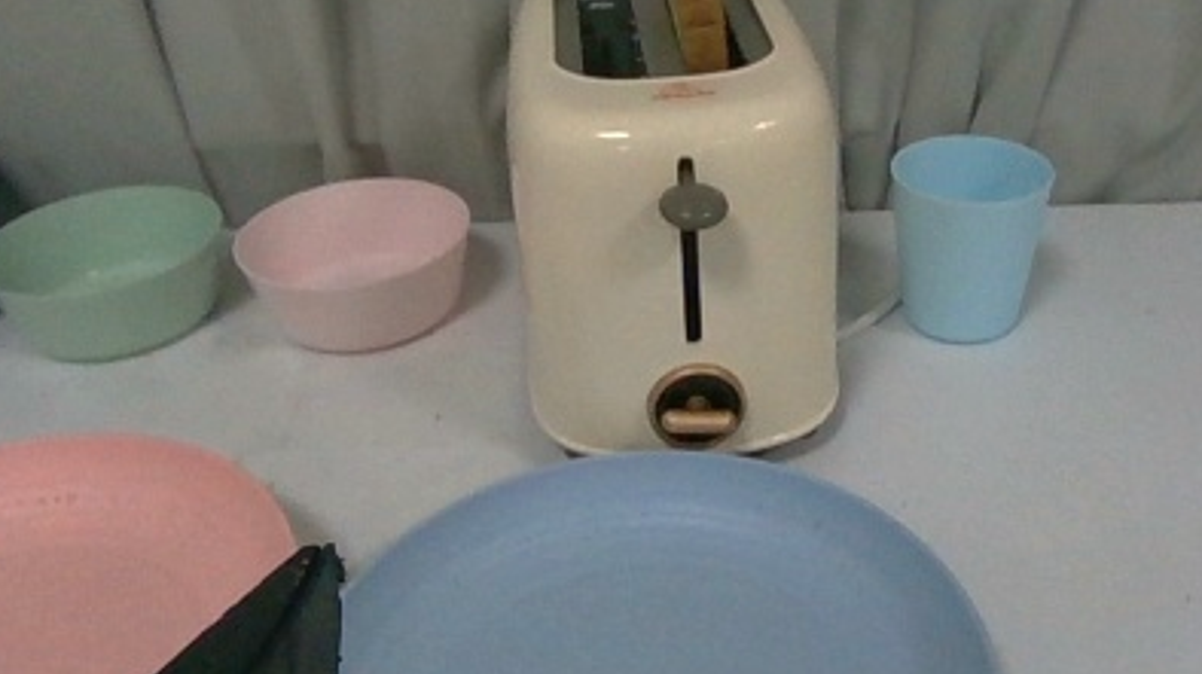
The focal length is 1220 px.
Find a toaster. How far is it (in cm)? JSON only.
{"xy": [672, 187], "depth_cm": 44.4}
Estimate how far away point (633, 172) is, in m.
0.44
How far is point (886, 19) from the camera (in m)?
0.65
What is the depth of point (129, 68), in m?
0.66
